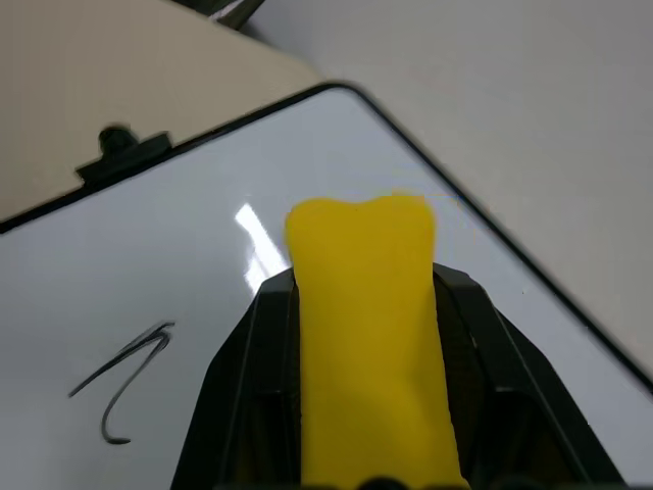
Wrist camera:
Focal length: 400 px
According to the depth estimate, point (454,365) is 3 inches from the camera.
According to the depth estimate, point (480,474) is 3 inches from the camera.
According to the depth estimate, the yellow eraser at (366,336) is 3 inches from the camera.
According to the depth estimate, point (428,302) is 3 inches from the camera.
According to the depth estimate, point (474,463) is 3 inches from the camera.
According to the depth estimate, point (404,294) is 3 inches from the camera.
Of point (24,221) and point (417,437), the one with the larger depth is point (24,221).
